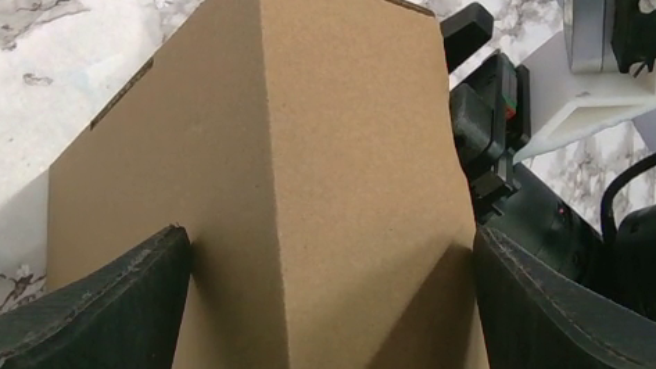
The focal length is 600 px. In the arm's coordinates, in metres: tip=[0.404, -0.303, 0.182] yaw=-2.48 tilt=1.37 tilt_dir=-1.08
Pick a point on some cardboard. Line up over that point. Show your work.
Cardboard: pixel (271, 140)
Where the gripper would land: (104, 331)
Offset right in the image ≈ -0.029 m, ignoring height (the point only appears right of the landing spot because of the viewpoint)
Offset up in the image ≈ 0.011 m
Image right, in the arm's axes = (cos(yaw), sin(yaw)) = (cos(-2.48), sin(-2.48)) = (-0.789, -0.614)
Image up, in the arm's axes = (-sin(yaw), cos(yaw)) = (0.614, -0.789)
Move = offset right × image right + offset up × image up = -0.029 × (-0.789, -0.614) + 0.011 × (0.614, -0.789) = (0.030, 0.009) m
New position = tip + move = (0.404, -0.303) + (0.030, 0.009) = (0.434, -0.294) m
Length of the move = √(0.030² + 0.009²) = 0.031 m
Lined up already (within 0.02 m)? 0.031 ≥ 0.02, so no
